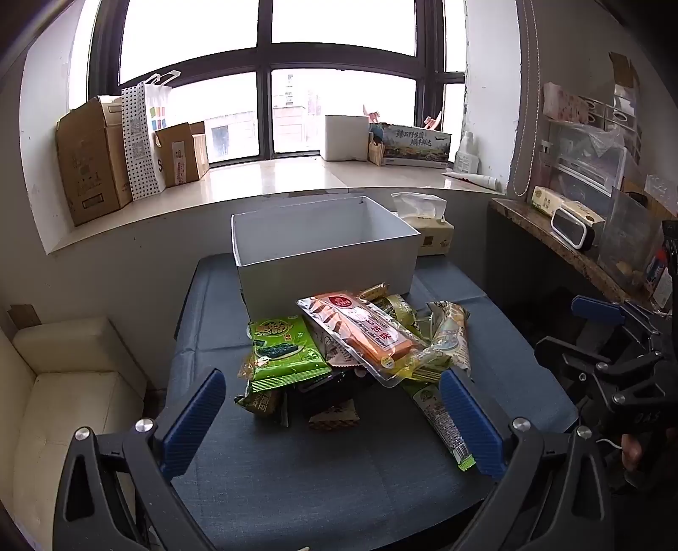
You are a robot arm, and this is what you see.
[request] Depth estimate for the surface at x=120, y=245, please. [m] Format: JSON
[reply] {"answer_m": 0.484}
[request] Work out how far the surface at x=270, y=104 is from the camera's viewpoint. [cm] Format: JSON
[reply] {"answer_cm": 82.3}
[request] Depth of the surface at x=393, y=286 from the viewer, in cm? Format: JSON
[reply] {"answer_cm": 45.2}
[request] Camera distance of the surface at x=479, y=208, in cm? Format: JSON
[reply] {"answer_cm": 69.2}
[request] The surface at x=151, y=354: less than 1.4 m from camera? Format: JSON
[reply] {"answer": true}
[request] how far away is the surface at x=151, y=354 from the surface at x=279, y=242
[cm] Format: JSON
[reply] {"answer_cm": 62.1}
